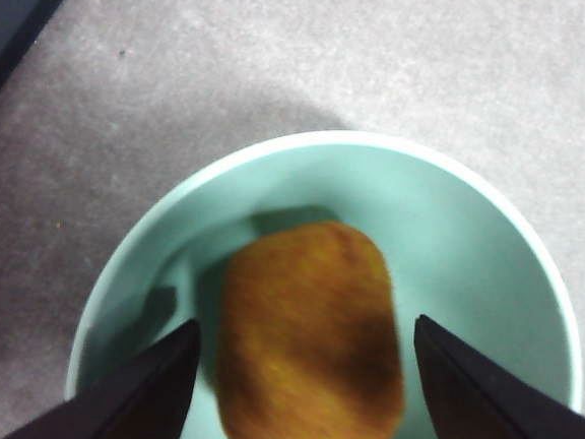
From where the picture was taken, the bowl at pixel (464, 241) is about 130 mm away.
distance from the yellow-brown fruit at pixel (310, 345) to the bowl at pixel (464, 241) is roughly 54 mm
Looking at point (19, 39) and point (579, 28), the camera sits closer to point (19, 39).
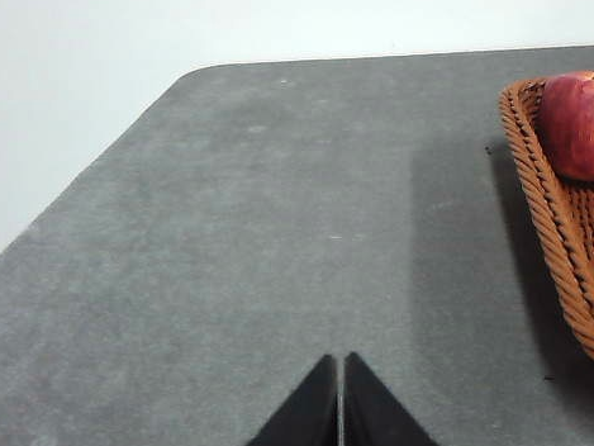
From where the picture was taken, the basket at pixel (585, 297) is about 214 mm away.
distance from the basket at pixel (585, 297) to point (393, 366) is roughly 97 mm
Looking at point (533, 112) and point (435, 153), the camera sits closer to point (533, 112).
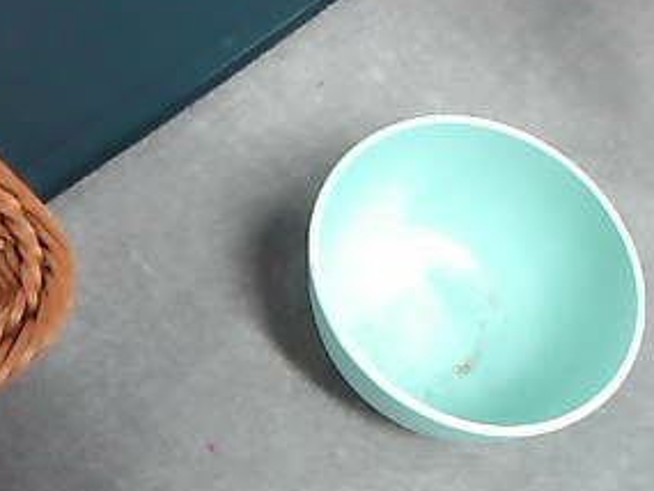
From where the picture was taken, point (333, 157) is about 423 mm away.
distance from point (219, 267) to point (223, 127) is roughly 61 mm
